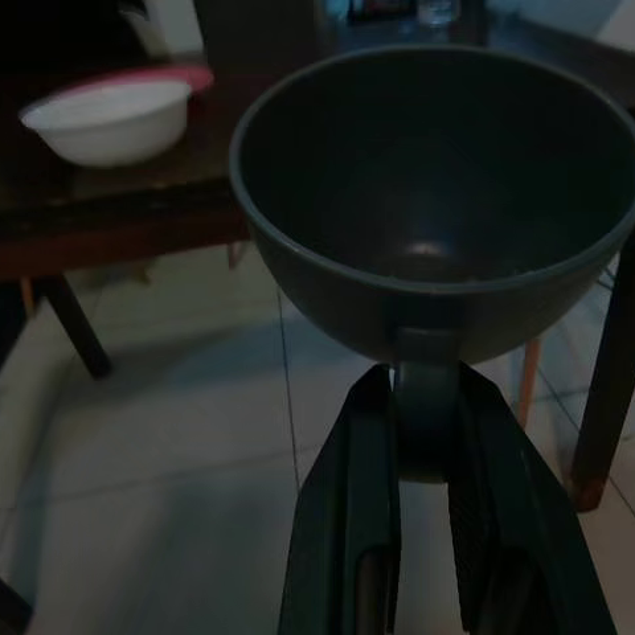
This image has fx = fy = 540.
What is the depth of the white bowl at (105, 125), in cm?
44.5
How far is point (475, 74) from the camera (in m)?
0.135
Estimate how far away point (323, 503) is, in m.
0.071
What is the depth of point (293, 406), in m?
1.157
